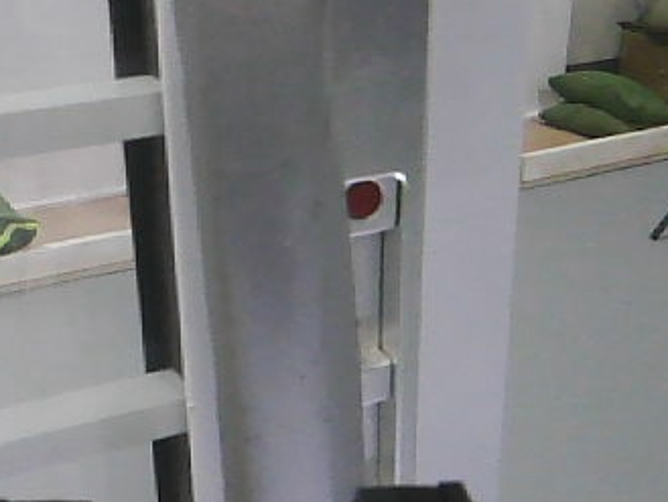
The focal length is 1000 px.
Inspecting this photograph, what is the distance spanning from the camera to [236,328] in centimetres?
25.5

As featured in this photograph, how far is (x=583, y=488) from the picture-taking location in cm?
177.8

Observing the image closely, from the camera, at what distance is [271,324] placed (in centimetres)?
25.2

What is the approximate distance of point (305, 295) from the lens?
0.251 metres

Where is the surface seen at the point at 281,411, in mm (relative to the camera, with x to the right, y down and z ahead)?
(-13, 41, 255)

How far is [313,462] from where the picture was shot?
0.859 ft

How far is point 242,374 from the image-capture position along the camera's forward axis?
0.838 ft

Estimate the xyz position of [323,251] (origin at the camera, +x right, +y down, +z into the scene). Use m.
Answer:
(-0.003, 0.000, 0.252)

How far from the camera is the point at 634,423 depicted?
1.969 meters

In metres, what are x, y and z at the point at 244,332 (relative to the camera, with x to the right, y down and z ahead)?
(-0.023, 0.021, 0.254)

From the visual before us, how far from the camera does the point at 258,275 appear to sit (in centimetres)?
24.7

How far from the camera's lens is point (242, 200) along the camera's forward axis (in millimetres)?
242
